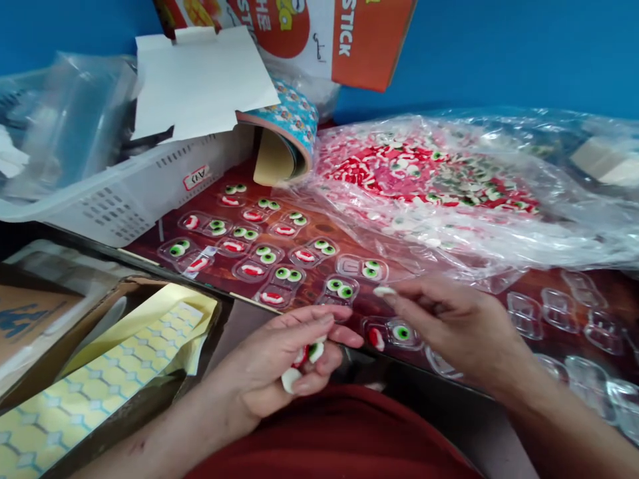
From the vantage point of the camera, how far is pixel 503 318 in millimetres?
159

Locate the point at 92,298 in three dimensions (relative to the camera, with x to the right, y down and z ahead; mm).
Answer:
(-655, 228, 547)

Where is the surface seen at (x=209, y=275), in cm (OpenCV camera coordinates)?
(-14.9, 6.5, 27.1)

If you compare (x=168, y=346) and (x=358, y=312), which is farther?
(x=168, y=346)

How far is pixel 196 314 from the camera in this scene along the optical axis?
0.445m

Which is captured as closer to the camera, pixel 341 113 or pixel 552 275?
pixel 552 275

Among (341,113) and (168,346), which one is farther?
(341,113)

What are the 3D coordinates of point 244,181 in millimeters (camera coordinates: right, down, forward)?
(-140, -144, 375)

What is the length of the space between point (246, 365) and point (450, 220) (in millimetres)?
379

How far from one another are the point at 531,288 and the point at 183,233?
55.5cm

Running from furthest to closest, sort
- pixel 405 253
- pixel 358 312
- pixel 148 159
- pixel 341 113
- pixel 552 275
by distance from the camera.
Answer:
1. pixel 341 113
2. pixel 552 275
3. pixel 405 253
4. pixel 358 312
5. pixel 148 159

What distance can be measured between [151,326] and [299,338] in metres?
0.495

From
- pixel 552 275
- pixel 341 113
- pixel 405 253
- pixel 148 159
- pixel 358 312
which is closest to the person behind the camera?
pixel 148 159

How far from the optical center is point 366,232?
338 mm

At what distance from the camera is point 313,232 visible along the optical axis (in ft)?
1.130

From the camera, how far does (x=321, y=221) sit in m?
0.363

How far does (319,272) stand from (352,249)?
0.075 meters

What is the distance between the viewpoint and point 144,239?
28.8 centimetres

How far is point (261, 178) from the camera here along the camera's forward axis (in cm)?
37.9

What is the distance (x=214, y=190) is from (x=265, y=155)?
0.479ft

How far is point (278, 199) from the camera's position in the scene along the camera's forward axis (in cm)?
36.4

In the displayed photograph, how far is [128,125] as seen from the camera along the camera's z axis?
0.266 meters

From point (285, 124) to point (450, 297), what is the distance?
34.2 centimetres
